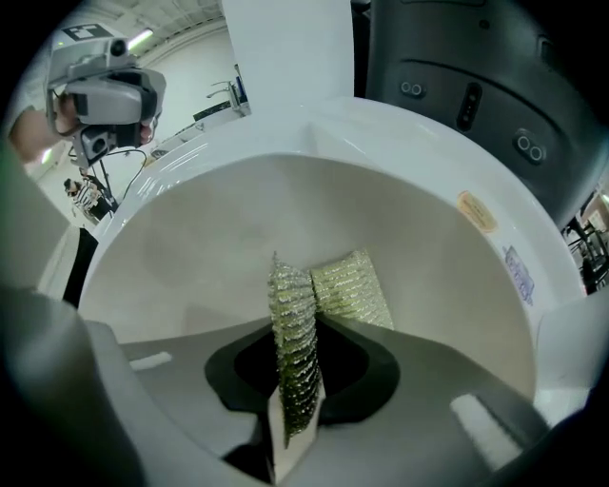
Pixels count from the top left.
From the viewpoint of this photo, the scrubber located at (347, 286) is 11cm away.
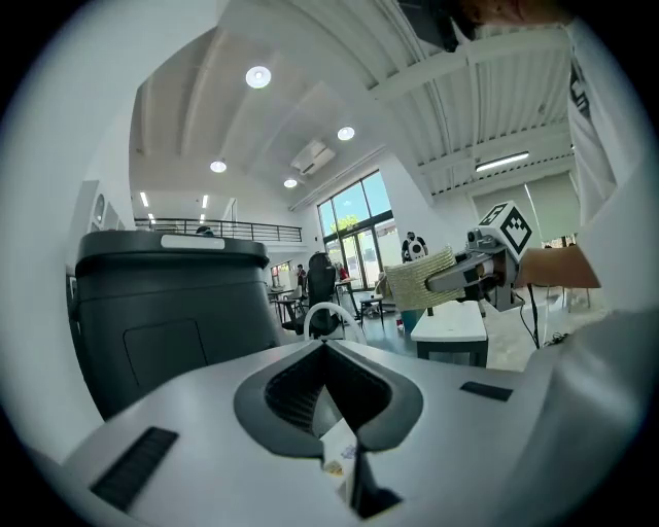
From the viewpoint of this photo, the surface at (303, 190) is 618cm away.
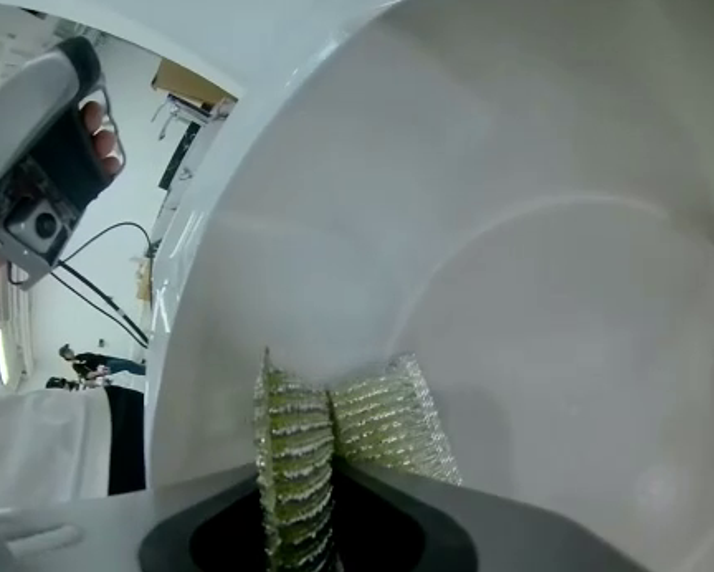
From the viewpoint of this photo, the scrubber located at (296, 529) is 6cm away.
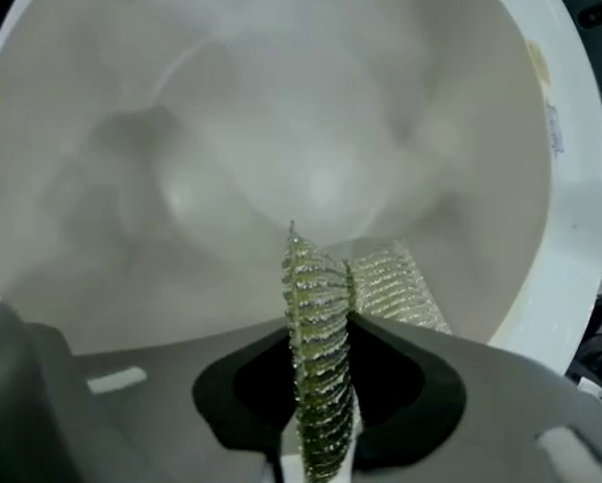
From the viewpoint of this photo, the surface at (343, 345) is 9cm away.
